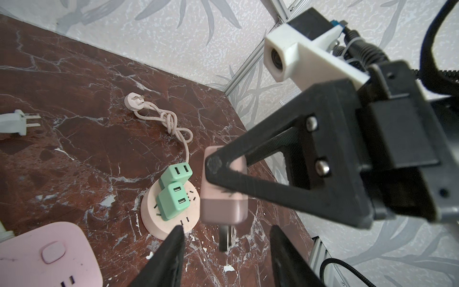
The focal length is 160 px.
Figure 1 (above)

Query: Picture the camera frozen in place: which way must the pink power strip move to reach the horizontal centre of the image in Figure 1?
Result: Right.
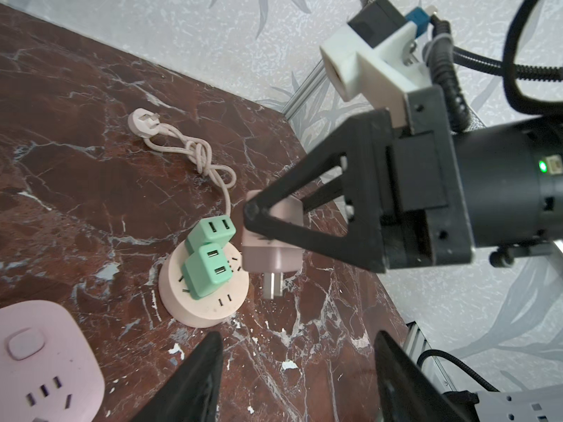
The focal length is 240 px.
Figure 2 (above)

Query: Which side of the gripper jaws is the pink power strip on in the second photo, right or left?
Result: Left.
